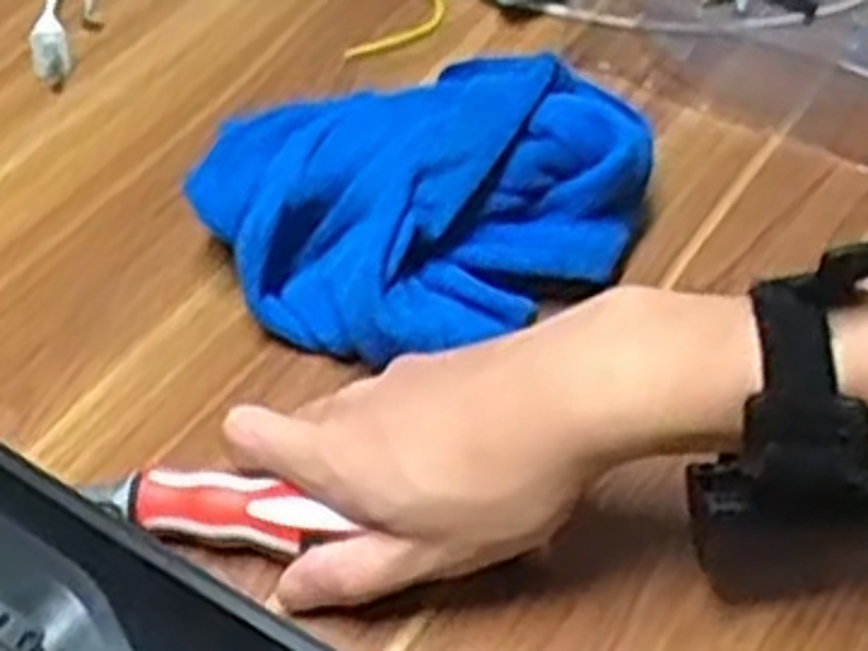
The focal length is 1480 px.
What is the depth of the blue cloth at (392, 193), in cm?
61.5
